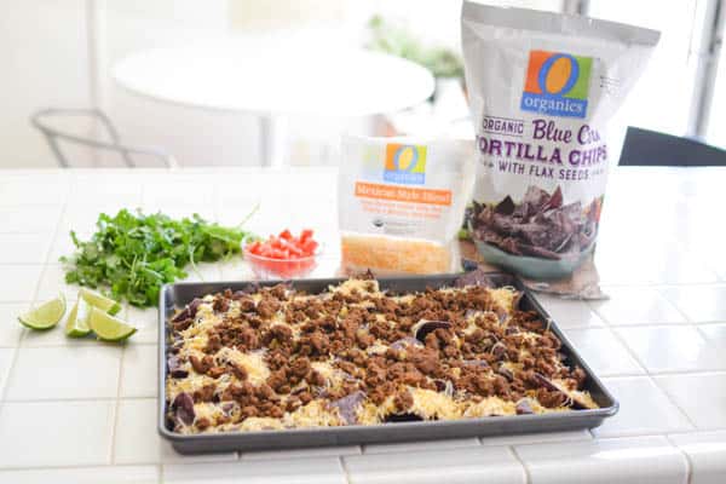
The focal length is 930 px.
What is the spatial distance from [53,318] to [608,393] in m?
0.75

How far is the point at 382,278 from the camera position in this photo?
4.52ft

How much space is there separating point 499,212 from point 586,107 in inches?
8.3

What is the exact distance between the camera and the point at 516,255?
1.45m

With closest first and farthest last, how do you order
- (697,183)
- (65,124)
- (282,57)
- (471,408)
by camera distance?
1. (471,408)
2. (697,183)
3. (282,57)
4. (65,124)

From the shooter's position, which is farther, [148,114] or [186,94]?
[148,114]

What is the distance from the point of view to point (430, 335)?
3.99 feet

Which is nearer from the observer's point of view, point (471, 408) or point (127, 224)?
point (471, 408)

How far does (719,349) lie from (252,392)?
0.68 m

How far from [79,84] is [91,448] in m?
3.76

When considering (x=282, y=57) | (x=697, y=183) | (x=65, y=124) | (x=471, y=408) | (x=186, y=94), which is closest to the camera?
(x=471, y=408)

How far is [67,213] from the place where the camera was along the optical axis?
1.72 meters

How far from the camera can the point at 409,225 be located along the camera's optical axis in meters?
1.47

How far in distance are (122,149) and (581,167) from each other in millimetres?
2171

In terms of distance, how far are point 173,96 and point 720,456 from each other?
2204 millimetres

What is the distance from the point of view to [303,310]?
4.17ft

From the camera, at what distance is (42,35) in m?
4.36

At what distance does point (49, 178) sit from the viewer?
74.5 inches

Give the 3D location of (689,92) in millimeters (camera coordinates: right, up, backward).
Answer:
(1165, 534, -3307)

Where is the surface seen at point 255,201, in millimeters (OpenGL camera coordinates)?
(-209, 79, -1806)

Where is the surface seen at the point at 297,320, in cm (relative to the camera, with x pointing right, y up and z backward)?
(-9, -10, -124)

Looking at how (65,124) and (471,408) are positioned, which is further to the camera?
(65,124)

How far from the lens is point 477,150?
57.3 inches
